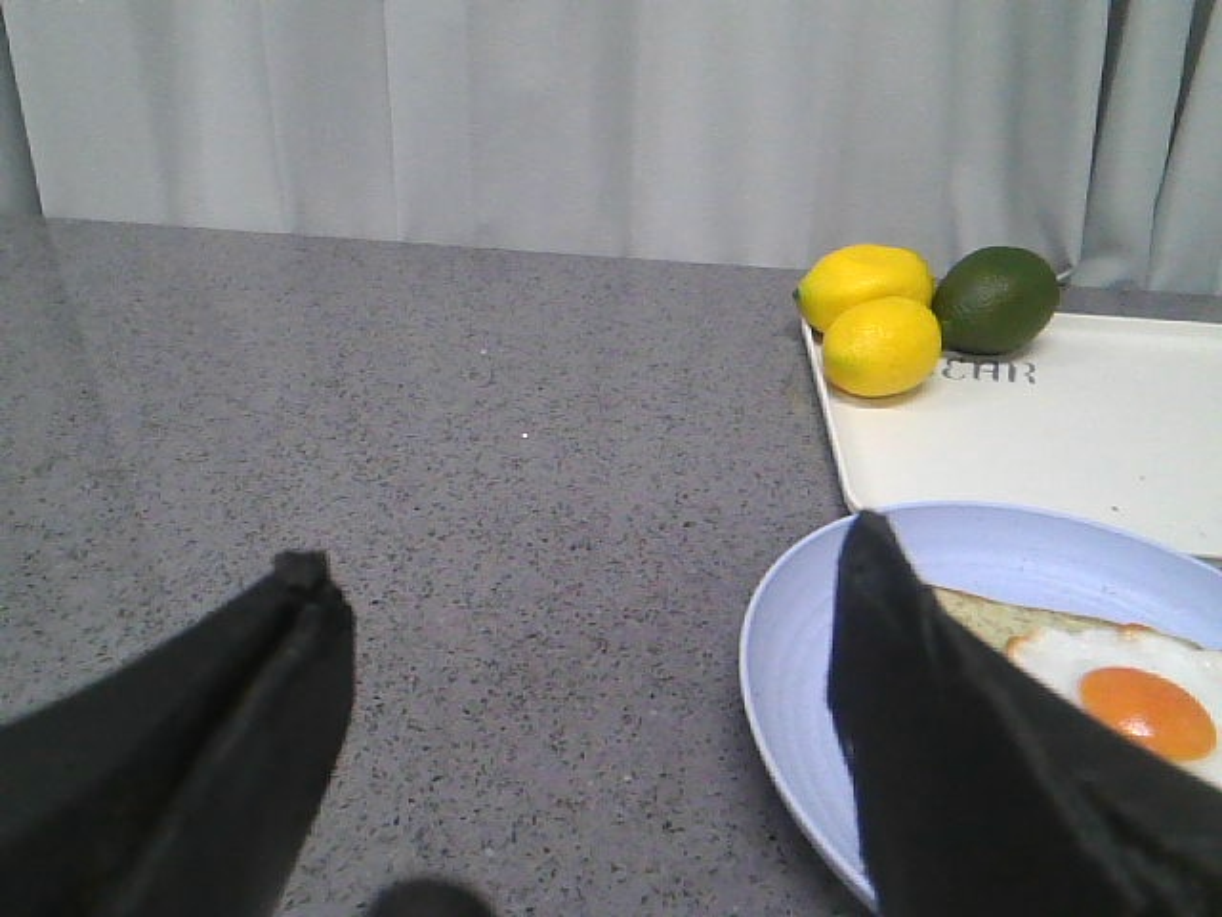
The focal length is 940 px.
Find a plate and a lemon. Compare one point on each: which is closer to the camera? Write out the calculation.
Plate: pixel (1024, 554), depth ≈ 40.2 cm
Lemon: pixel (884, 344), depth ≈ 52.1 cm
Comparison: 40.2 < 52.1
Closer: plate
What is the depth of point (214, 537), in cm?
42.0
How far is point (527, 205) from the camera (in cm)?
71.7
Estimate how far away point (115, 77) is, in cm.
69.5
